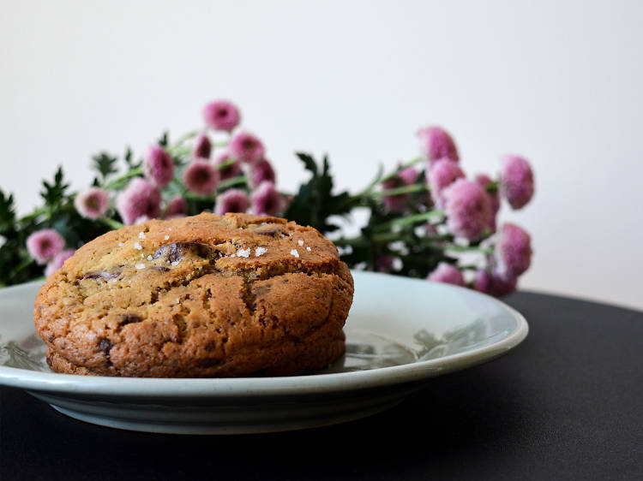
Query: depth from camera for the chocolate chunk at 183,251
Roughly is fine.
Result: It's about 32 cm away.
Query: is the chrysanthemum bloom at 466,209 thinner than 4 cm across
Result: yep
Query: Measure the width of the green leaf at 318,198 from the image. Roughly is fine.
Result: 3 cm
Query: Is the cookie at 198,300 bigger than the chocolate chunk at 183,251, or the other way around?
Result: The cookie is bigger.
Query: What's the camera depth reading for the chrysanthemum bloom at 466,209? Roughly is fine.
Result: The depth is 42 cm.
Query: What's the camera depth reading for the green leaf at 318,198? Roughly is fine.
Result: The green leaf at 318,198 sits about 46 cm away.
